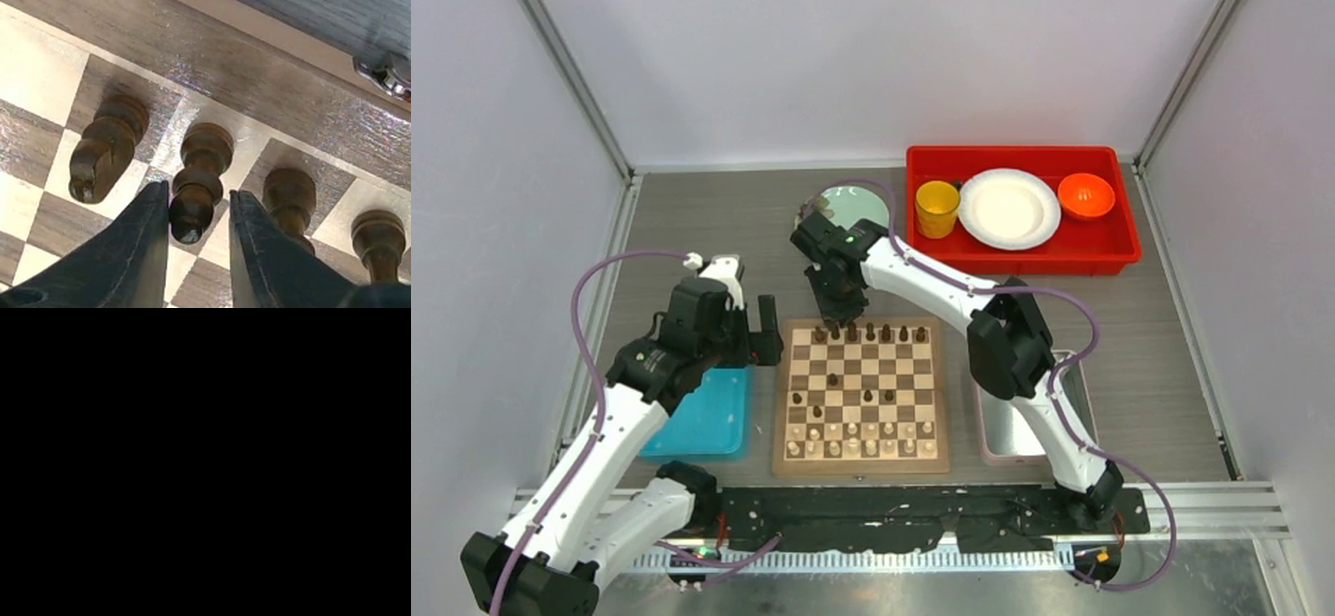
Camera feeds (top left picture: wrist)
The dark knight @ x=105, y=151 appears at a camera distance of 0.15 m.
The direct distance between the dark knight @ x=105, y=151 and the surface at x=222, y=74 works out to 0.04 m.
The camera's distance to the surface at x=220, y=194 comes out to 0.16 m.
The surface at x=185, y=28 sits 0.15 m from the camera.
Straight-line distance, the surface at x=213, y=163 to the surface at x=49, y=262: 0.09 m.
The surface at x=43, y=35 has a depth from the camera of 0.16 m.
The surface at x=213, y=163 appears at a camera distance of 0.17 m.
